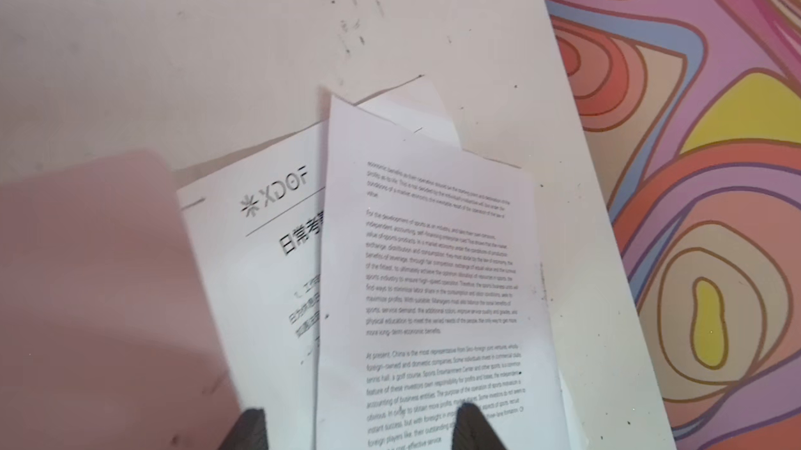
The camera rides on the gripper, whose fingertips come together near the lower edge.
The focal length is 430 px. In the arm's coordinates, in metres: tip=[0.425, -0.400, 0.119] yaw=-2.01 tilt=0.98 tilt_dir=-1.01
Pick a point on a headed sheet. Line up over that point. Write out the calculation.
Headed sheet: pixel (267, 239)
Spot straight below the gripper: (189, 394)
Offset right in the image ≈ 0.029 m
Offset up in the image ≈ 0.061 m
Image right, in the arm's axes = (cos(yaw), sin(yaw)) = (cos(-2.01), sin(-2.01)) = (-0.425, -0.905)
Image up, in the arm's axes = (-sin(yaw), cos(yaw)) = (0.905, -0.425)
Move = offset right × image right + offset up × image up = 0.029 × (-0.425, -0.905) + 0.061 × (0.905, -0.425) = (0.043, -0.052) m
New position = tip + move = (0.425, -0.400) + (0.043, -0.052) = (0.468, -0.452) m
Distance to move = √(0.043² + (-0.052)²) = 0.067 m
Already lined up (within 0.02 m)? 0.067 ≥ 0.02, so no
